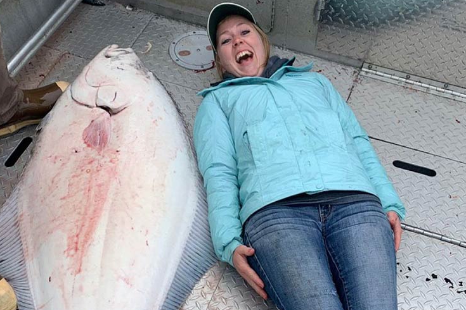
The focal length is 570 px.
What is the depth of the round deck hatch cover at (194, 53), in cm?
286.7
